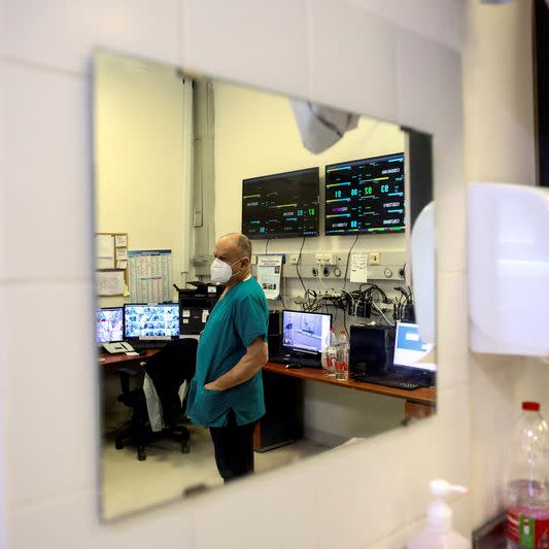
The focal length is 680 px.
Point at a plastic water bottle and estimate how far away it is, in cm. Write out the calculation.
Location: (530, 482)
Opposite edges: (529, 547), (532, 402)
Size in the image = √((532 − 529)² + (547 − 402)²) = 145 px
True size ≈ 25.2 cm
Depth = focal length × true size ÷ size in the image = 680 × 25.2 ÷ 145 = 118.2 cm
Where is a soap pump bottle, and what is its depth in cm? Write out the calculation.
Location: (440, 521)
Opposite edges: (436, 548), (446, 481)
Size in the image = √((446 − 436)² + (548 − 481)²) = 68 px
True size ≈ 9.6 cm
Depth = focal length × true size ÷ size in the image = 680 × 9.6 ÷ 68 = 96.0 cm
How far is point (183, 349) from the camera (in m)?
1.103
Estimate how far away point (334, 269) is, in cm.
159.8
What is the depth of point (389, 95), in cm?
102.2
